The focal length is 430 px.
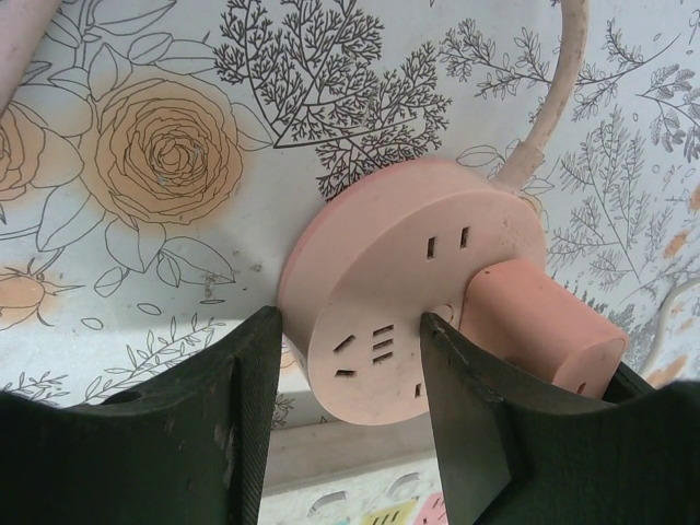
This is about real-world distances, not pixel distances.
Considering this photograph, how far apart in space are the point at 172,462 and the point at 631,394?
13.1cm

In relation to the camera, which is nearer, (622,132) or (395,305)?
(395,305)

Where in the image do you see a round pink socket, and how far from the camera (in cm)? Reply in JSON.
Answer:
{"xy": [372, 273], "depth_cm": 12.7}

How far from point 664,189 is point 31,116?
29.6cm

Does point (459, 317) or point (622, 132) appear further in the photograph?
point (622, 132)

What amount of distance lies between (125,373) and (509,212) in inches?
5.31

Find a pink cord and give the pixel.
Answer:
(552,98)

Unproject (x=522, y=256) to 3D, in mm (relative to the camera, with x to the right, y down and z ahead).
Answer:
(63, -2, 153)

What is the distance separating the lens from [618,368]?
0.134m

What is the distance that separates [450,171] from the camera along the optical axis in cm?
14.3

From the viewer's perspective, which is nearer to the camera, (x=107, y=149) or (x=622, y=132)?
(x=107, y=149)

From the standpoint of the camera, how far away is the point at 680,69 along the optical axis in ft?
0.652

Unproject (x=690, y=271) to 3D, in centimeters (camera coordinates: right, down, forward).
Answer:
(26.4, 0.6, 32.4)

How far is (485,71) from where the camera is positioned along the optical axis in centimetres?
14.7

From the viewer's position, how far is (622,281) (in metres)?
0.277

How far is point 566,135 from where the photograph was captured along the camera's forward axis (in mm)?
183

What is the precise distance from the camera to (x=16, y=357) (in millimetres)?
119

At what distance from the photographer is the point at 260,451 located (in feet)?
0.392

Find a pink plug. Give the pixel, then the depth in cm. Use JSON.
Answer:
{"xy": [536, 328], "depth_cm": 12.2}

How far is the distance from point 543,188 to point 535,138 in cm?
4.3
